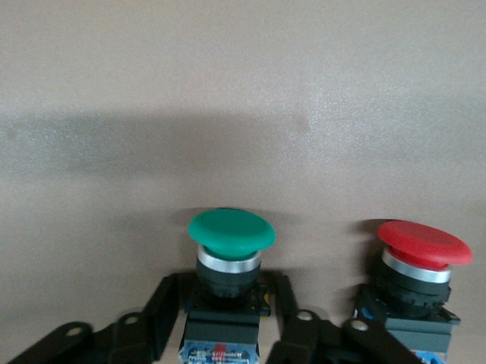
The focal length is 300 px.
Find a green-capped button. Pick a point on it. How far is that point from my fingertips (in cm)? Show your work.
Where the fingertips would meet: at (225, 290), depth ~ 16.4 cm
Green-capped button: at (233, 233), depth ~ 12.5 cm
Forward = object depth - fingertip depth = 12.5 - 16.4 = -3.9 cm
Right of the fingertips ~ 0.6 cm
Down from the fingertips ~ -3.9 cm
Straight-line distance = sqrt(forward**2 + right**2 + down**2) = sqrt((-3.9)**2 + 0.6**2 + (-3.9)**2) = 5.5 cm
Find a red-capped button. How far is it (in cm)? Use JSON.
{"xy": [424, 246], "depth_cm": 12.5}
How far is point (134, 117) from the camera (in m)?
0.14
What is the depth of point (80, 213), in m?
0.15
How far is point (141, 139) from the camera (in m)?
0.14
